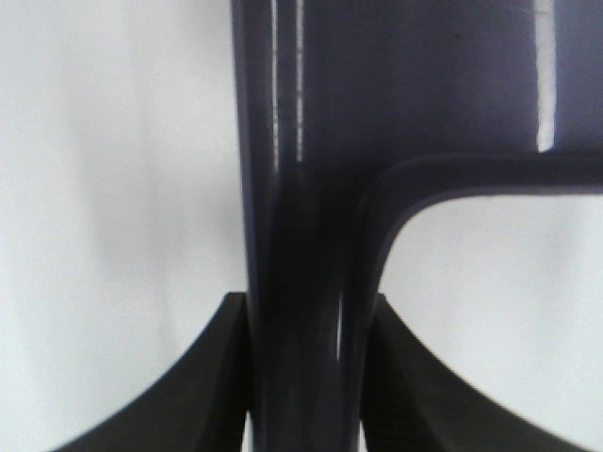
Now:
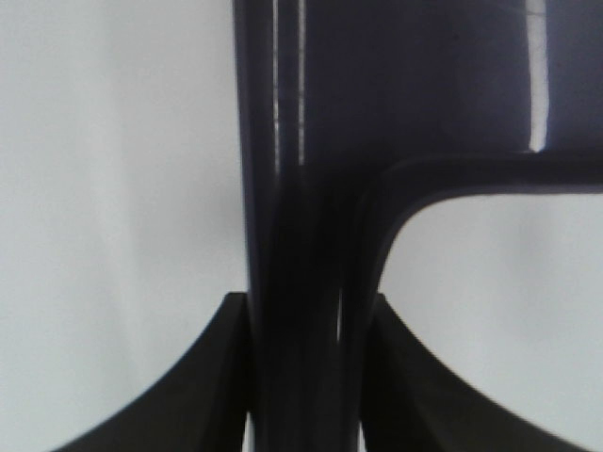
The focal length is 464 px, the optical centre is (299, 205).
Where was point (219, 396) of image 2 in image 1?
on the gripper
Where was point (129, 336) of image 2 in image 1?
[96, 338]
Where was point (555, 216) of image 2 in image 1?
[583, 214]
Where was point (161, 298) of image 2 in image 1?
[132, 297]
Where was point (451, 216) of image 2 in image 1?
[466, 211]
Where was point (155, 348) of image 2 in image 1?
[126, 352]
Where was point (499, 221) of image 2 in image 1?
[520, 219]
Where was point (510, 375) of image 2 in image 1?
[520, 387]
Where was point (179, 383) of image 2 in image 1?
on the gripper
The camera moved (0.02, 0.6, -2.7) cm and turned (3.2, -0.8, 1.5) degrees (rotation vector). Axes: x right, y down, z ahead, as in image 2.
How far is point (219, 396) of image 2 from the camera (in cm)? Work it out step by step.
Same point in image 1: it moves with the camera, so can't triangulate
Depth ≈ 7.5 cm
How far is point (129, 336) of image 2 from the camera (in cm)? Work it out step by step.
Same point in image 1: (96, 338)
Lens distortion: small
With the camera's turn undone = (96, 338) rotated by (-3.2, 0.8, -1.5) degrees = (104, 371)
Shift in y = 371 - 336 = 35 px
Pixels from centre = 371 - 205 = 166 px
Depth = (focal length × move down - pixels from centre × move ahead) / shift = (464 × 0.6 - 166 × (-2.7)) / 35 = (278.4 - (-448.2)) / 35 = 726.6 / 35 = 20.8 cm
